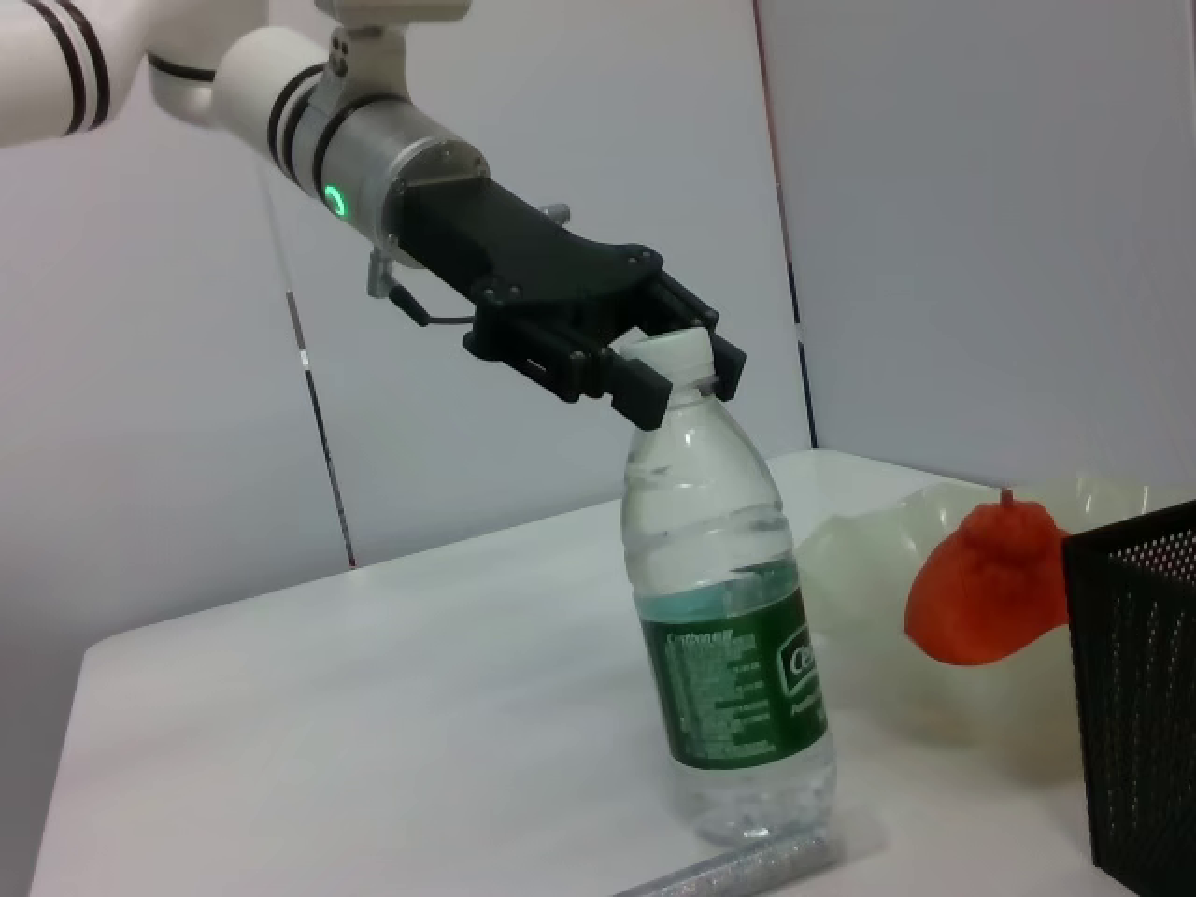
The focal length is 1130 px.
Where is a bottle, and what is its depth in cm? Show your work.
Pixel: (707, 541)
Edges: (665, 334), (766, 836)
Apparent size = sqrt((766 - 665)^2 + (836 - 334)^2) = 512 px
True size: about 18.0 cm
Distance = focal length * true size / apparent size = 1130 * 18.0 / 512 = 39.7 cm
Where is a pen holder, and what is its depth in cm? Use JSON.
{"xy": [1131, 570], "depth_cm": 31.0}
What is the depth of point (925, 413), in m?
0.844
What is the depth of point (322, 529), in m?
0.879
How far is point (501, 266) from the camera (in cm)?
40.0
